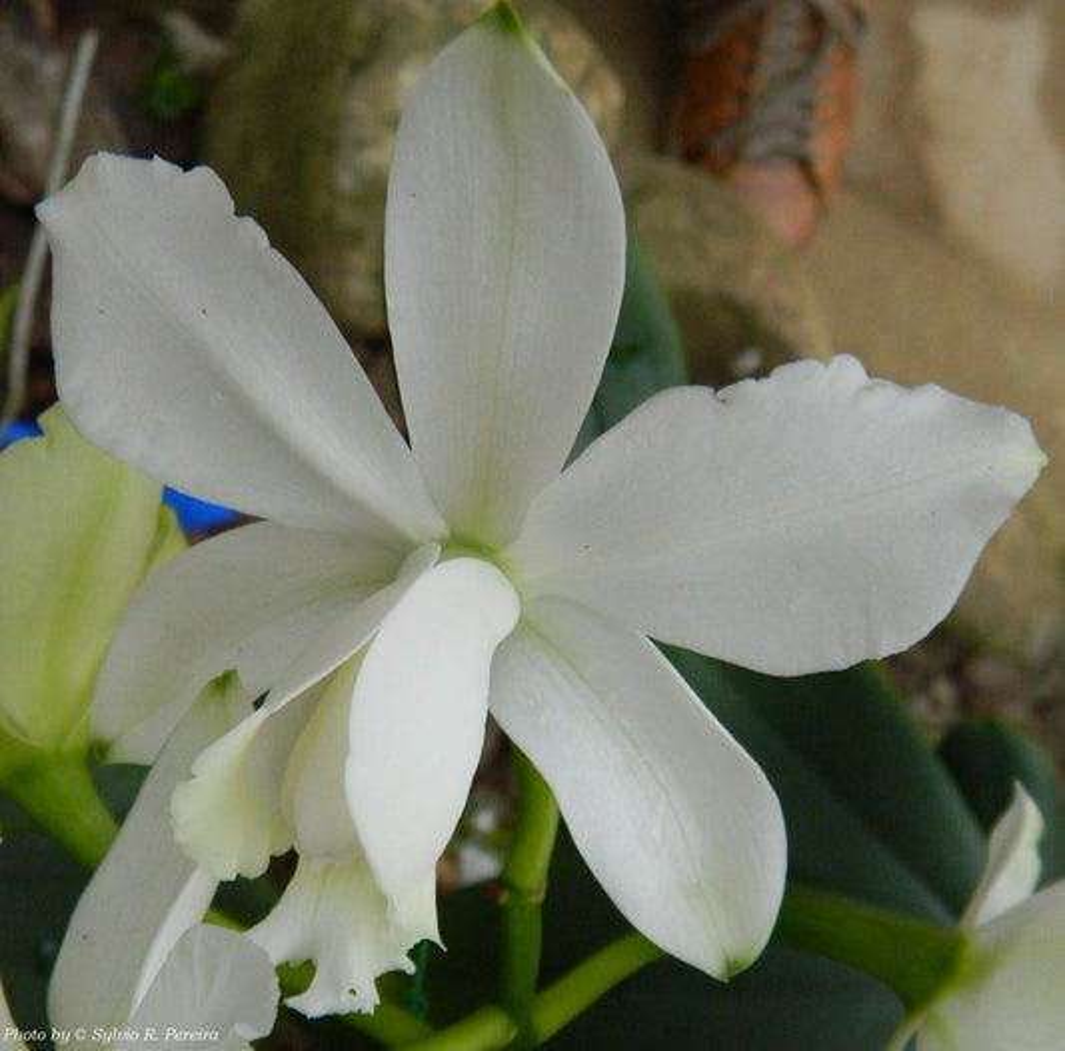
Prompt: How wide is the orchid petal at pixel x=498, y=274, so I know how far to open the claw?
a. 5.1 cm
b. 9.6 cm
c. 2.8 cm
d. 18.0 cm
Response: c

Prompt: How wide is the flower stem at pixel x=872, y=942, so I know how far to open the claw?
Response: 0.9 cm.

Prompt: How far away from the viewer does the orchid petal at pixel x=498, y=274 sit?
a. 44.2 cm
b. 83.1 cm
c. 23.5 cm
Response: c

